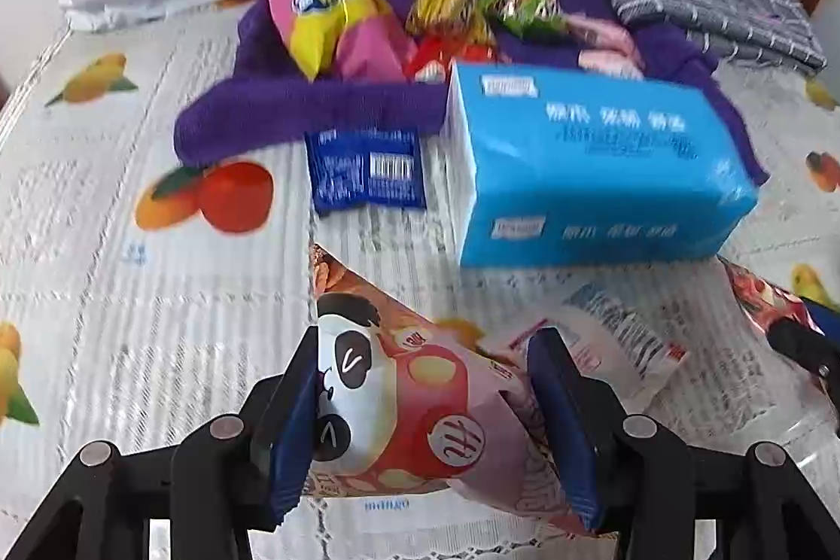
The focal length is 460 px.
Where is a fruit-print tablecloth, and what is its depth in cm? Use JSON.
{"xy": [64, 263], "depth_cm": 19.6}
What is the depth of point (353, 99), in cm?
24.0
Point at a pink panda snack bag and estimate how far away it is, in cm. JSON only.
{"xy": [410, 413], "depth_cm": 8.6}
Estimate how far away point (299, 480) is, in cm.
7.5
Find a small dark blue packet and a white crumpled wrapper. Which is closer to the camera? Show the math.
Small dark blue packet: at (366, 172), depth ≈ 23.1 cm
White crumpled wrapper: at (613, 345), depth ≈ 17.8 cm
Comparison: 17.8 < 23.1
Closer: white crumpled wrapper
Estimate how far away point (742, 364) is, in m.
0.20
